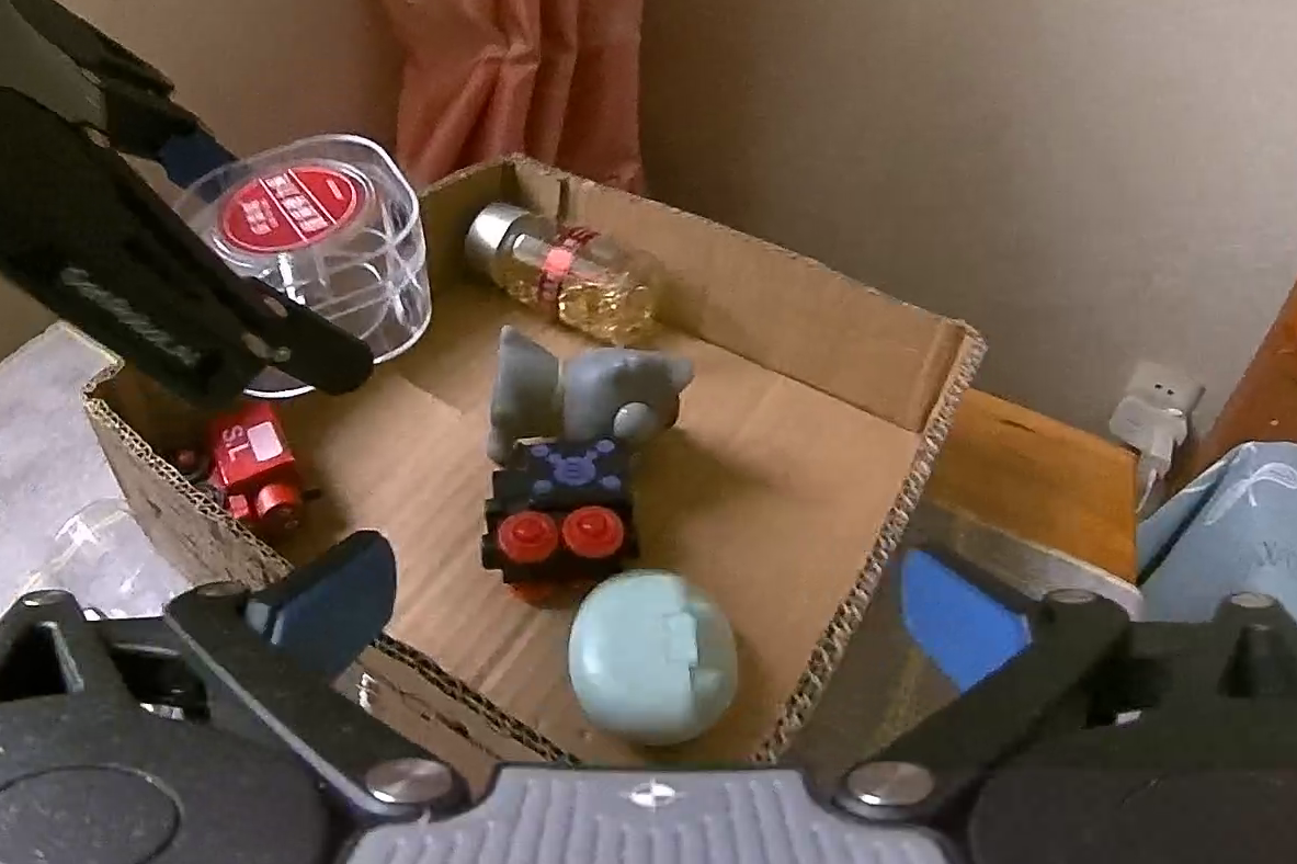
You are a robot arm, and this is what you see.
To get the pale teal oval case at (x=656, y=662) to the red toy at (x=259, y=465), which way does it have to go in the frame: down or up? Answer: up
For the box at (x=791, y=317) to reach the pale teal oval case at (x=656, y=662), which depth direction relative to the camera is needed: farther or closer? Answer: closer
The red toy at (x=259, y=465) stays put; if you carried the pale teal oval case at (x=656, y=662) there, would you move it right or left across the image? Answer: left
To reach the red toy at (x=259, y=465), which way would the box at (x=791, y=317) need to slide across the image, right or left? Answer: left
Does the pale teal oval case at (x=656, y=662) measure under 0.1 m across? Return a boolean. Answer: true
